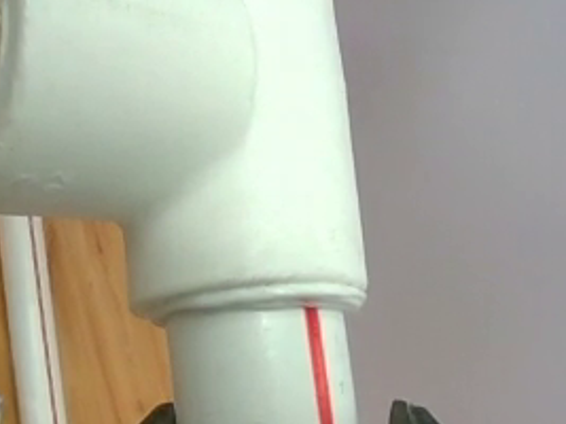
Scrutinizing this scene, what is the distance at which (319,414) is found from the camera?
0.369ft

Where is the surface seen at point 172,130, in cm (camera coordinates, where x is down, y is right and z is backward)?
(-0.9, -1.3, -11.0)

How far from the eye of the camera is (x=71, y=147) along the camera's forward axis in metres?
0.10

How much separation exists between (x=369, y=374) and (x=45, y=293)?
0.740 feet

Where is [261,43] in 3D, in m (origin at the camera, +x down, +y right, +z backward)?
(-0.021, -0.003, -0.120)

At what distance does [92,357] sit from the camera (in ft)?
1.84

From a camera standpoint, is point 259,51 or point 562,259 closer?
point 259,51

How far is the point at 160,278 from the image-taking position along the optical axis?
11.5cm

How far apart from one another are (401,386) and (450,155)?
6.22 inches

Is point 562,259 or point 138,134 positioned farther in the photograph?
point 562,259

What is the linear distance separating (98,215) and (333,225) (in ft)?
0.10

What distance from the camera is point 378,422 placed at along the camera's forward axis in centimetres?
61.7

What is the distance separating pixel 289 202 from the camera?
0.12 metres

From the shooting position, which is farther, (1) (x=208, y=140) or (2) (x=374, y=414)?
(2) (x=374, y=414)

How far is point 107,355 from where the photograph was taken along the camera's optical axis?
56.8 cm

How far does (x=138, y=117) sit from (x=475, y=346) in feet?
1.59

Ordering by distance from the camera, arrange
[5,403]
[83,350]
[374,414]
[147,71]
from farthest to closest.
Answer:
[374,414] → [83,350] → [5,403] → [147,71]

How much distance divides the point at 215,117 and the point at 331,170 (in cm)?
1.8

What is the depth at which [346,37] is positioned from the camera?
604 mm

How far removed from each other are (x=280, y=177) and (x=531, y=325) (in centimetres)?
45.3

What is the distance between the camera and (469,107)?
21.73 inches

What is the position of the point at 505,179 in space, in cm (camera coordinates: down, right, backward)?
(-1.8, 13.1, -54.1)

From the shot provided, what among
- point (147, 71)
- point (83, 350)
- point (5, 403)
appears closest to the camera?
point (147, 71)
